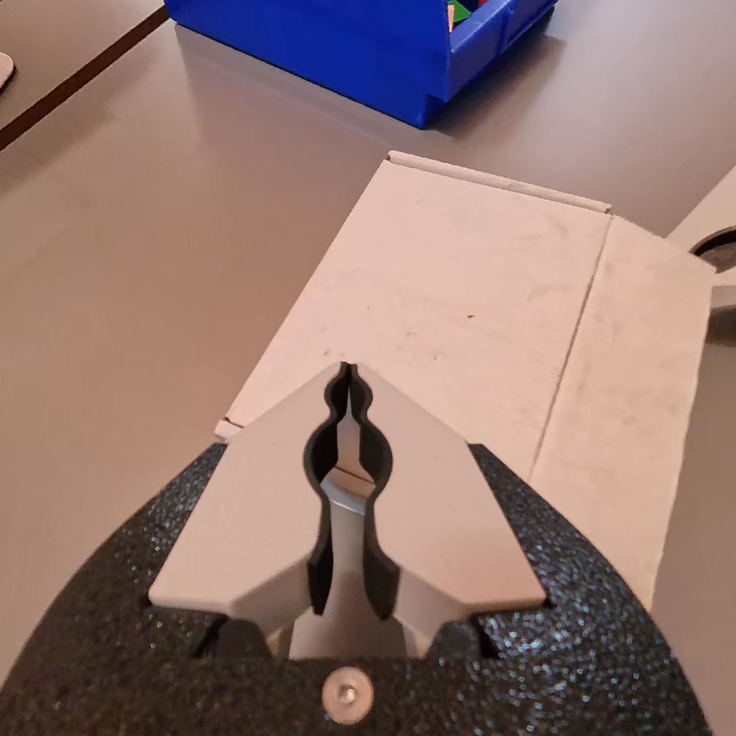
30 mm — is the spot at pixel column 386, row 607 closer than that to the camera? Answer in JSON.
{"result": false}
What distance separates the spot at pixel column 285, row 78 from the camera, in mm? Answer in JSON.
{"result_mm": 343}
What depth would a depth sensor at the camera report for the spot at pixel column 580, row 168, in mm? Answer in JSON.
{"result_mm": 283}
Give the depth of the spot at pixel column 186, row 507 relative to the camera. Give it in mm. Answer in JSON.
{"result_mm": 76}
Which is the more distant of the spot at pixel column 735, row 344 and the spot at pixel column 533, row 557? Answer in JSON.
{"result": "spot at pixel column 735, row 344"}
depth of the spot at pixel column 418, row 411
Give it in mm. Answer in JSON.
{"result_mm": 109}
